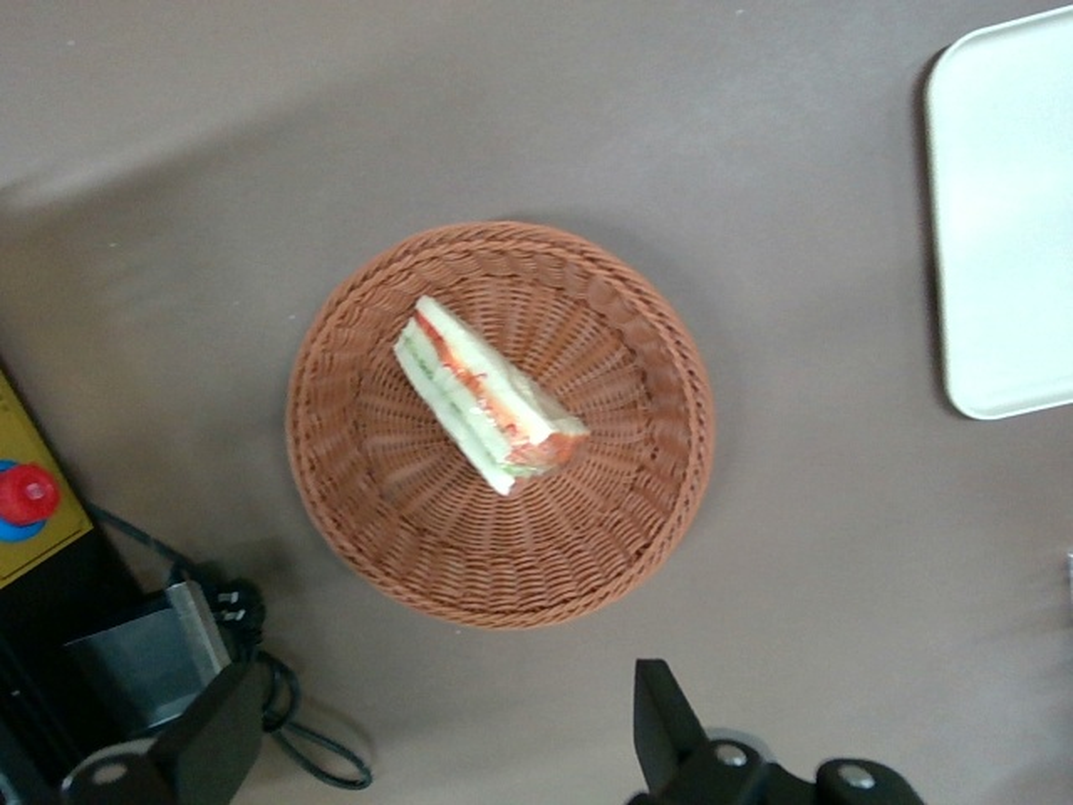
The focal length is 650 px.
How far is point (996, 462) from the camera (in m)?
0.501
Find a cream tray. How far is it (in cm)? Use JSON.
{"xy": [1015, 220], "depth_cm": 44.8}
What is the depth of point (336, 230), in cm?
45.9
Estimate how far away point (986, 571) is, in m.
0.527
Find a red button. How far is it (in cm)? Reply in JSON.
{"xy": [25, 497], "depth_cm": 44.6}
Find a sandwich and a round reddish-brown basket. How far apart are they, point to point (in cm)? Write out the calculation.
Sandwich: pixel (488, 405), depth ≈ 38.4 cm
Round reddish-brown basket: pixel (354, 505), depth ≈ 48.4 cm
Gap across the image ≈ 13.1 cm
Depth gap = 48.4 - 38.4 = 10.0 cm
Total distance = √(gap across the image² + depth gap²) = √(13.1² + 10.0²) = 16.5 cm
